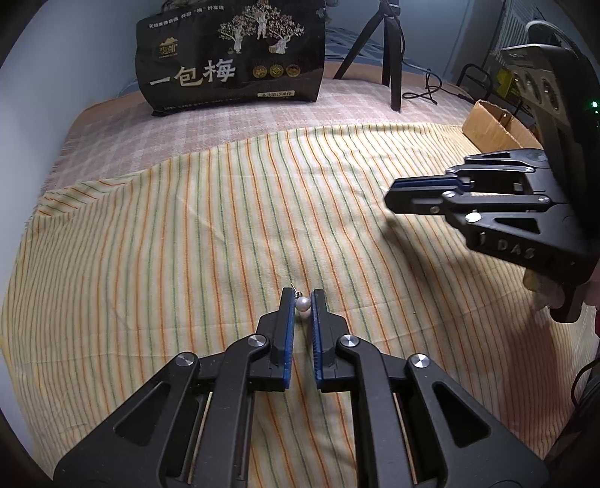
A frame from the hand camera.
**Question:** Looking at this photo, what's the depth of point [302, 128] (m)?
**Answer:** 0.23

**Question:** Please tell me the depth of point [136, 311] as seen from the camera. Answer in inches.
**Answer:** 4

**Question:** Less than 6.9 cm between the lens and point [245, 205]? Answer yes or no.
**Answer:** No

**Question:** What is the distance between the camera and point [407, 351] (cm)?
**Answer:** 12

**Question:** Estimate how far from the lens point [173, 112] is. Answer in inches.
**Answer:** 9

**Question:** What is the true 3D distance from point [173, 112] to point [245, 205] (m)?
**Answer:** 0.20

